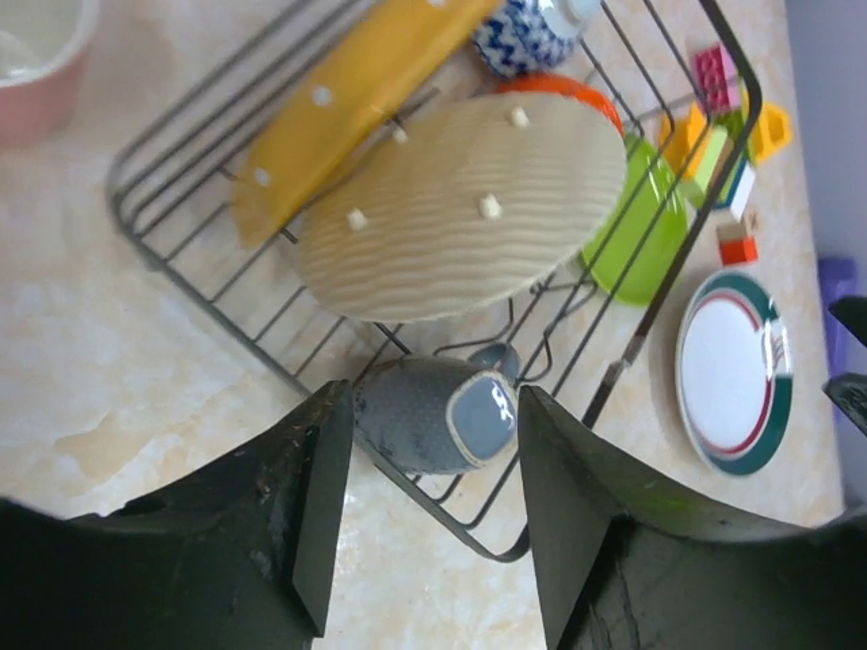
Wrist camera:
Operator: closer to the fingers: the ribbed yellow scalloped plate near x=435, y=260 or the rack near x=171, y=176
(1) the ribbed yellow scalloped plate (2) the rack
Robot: 1
